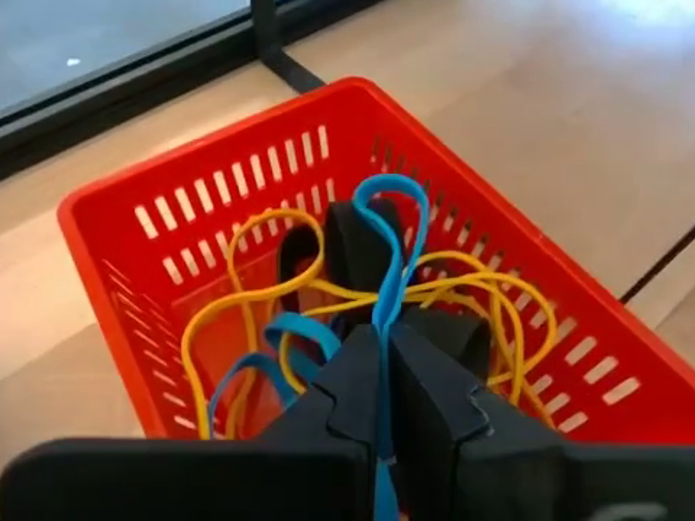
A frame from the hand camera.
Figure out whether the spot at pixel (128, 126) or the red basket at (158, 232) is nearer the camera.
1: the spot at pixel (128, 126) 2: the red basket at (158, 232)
2: the red basket at (158, 232)
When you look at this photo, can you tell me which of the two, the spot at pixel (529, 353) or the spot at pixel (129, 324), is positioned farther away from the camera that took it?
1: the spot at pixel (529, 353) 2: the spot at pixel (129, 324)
1: the spot at pixel (529, 353)
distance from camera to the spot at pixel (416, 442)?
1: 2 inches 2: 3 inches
2: 3 inches
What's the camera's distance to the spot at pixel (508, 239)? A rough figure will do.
5 inches
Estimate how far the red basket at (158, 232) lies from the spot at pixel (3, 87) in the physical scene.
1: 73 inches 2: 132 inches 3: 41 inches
1: 73 inches
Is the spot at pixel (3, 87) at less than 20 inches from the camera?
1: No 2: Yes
1: No
